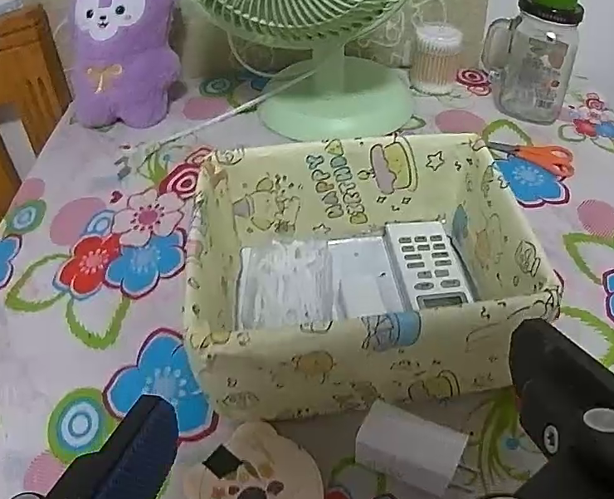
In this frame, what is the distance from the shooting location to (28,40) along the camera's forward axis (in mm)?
535

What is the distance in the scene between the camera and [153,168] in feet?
1.66

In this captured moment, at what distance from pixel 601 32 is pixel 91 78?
666 mm

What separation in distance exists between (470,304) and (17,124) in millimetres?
697

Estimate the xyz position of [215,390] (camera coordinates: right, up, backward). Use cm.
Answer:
(-5.1, -7.6, -26.8)

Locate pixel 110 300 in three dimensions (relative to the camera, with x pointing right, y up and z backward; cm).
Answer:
(-15.8, -3.9, -38.8)

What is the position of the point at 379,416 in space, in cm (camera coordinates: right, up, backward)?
(3.8, -9.0, -26.2)

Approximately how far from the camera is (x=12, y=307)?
388mm

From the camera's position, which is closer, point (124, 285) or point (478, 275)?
point (478, 275)

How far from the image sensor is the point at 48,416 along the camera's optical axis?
318mm

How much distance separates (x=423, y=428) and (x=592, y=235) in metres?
0.27

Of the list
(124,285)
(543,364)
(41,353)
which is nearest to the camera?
(543,364)

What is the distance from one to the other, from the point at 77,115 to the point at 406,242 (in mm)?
438

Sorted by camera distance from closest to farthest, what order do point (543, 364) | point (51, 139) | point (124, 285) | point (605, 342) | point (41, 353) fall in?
1. point (543, 364)
2. point (605, 342)
3. point (41, 353)
4. point (124, 285)
5. point (51, 139)

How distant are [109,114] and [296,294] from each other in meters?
0.36

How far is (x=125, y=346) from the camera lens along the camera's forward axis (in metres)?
0.36

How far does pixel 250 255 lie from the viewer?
0.38 metres

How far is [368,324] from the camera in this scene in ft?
0.78

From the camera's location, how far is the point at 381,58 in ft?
2.07

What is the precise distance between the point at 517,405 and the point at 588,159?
0.32 meters

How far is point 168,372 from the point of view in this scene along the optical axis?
1.116 ft

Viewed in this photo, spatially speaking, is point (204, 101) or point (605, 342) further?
point (204, 101)
